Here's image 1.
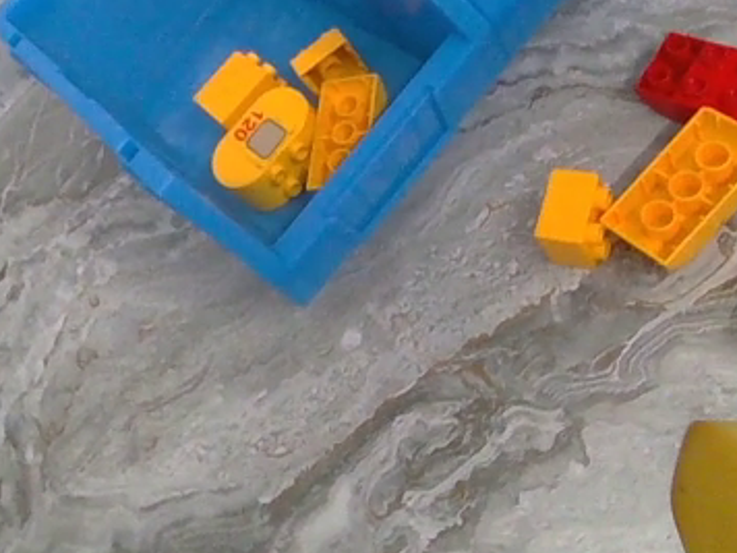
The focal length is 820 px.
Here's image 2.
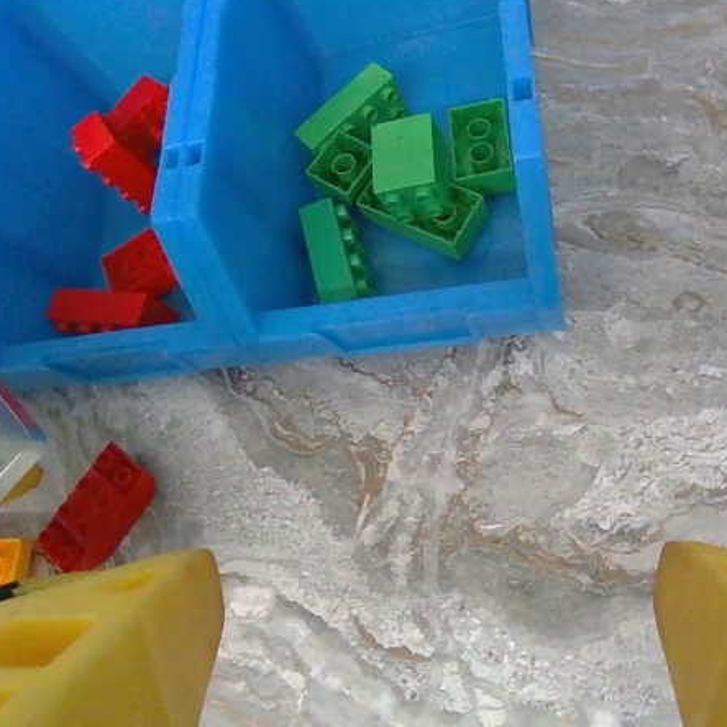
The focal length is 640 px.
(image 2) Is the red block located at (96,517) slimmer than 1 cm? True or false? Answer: false
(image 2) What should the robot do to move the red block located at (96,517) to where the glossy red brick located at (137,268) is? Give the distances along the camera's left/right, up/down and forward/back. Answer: right by 0.2 cm, up by 13.4 cm and forward by 4.4 cm
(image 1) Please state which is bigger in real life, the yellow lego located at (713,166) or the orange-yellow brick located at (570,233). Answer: the yellow lego
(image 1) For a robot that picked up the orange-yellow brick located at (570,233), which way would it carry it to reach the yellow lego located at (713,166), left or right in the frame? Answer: right
